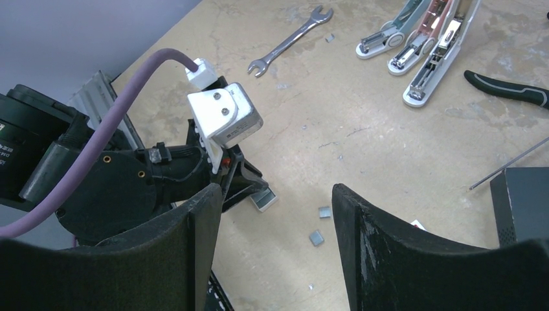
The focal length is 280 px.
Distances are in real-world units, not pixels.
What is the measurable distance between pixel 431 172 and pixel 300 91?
216 mm

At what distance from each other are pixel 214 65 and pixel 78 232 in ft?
1.354

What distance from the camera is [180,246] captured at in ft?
0.287

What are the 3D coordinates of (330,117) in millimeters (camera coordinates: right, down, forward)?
(72, -60, 401)

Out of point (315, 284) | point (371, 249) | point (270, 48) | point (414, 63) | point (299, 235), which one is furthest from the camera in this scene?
point (270, 48)

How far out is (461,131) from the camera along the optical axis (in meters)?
0.335

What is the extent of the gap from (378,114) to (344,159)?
0.077 m

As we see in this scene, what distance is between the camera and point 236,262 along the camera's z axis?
0.372 metres

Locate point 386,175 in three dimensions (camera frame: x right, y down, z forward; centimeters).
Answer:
(13.2, 1.9, 34.7)

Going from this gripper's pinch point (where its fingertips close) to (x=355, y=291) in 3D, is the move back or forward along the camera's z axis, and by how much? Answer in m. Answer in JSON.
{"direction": "back", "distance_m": 0.044}

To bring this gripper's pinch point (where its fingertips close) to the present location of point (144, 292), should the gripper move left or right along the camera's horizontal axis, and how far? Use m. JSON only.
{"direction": "left", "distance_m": 0.030}

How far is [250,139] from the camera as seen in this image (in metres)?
0.433

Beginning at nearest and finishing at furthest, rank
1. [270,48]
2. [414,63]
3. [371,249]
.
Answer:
[371,249] → [414,63] → [270,48]

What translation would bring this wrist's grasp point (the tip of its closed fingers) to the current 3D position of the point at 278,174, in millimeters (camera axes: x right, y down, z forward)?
(0, 5, 247)

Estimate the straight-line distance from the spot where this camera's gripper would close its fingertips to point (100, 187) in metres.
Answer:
0.111

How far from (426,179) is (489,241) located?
8.7cm

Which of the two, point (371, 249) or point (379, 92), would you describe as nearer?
point (371, 249)

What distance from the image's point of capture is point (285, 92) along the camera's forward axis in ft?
1.450

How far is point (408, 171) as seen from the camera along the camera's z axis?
0.339 m

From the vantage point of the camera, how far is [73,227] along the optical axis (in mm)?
166

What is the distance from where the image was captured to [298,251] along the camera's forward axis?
35.0 centimetres

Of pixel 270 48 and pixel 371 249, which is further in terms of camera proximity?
pixel 270 48

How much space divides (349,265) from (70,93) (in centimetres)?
74.1

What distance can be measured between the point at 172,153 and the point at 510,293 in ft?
0.848

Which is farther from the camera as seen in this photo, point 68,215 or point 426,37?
point 426,37

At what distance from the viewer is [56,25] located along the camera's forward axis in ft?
1.727

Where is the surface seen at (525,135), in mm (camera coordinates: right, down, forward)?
(275, -28, 312)
